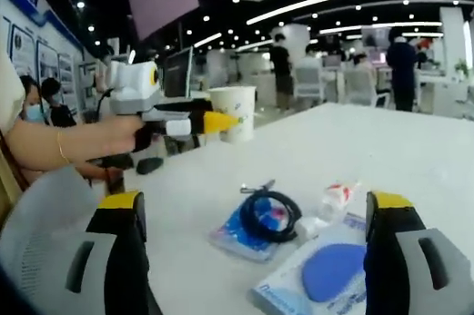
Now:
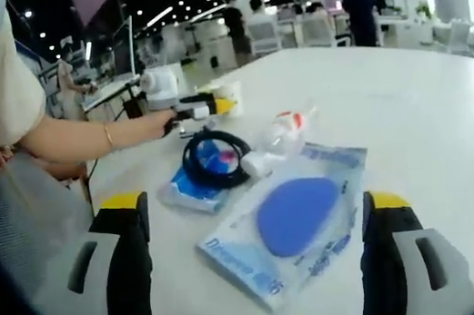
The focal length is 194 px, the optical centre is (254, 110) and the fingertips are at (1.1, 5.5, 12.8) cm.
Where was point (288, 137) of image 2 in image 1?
[336, 207]
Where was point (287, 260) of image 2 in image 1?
[321, 304]
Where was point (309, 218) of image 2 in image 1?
[343, 275]
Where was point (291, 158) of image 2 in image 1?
[335, 225]
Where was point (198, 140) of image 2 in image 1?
[257, 197]
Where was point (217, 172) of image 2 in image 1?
[268, 228]
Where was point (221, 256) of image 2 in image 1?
[272, 298]
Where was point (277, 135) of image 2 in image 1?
[325, 203]
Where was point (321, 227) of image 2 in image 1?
[350, 281]
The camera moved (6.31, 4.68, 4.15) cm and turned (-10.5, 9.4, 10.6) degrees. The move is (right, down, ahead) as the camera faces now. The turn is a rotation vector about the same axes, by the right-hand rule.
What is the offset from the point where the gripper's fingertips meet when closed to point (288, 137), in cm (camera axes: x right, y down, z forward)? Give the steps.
In image 1: (336, 207)
Lens distortion: too large to triangulate
Estimated depth ≈ 26.8 cm
Right of the camera = (x - centre x) * depth / focal length = (288 - 254) * 26.8 / 194 = 4.7 cm
Down from the camera = (y - centre y) * depth / focal length = (137 - 110) * 26.8 / 194 = 3.7 cm
From the fingertips = (right, down, depth) - fingertips = (4.7, 3.7, 26.8) - (1.1, 5.5, 12.8) = (3.6, -1.8, 14.0) cm
If I closed now, would that point be between the fingertips? no
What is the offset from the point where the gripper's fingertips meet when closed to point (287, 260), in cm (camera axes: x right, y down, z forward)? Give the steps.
In image 1: (321, 304)
Lens distortion: too large to triangulate
Estimated depth ≈ 13.9 cm
Right of the camera ≈ 3.1 cm
Down from the camera ≈ 14.1 cm
From the fingertips = (right, down, depth) - fingertips = (3.1, 14.1, 13.9) - (1.1, 5.5, 12.8) = (2.0, 8.6, 1.1) cm
If I closed now, would that point be between the fingertips? no
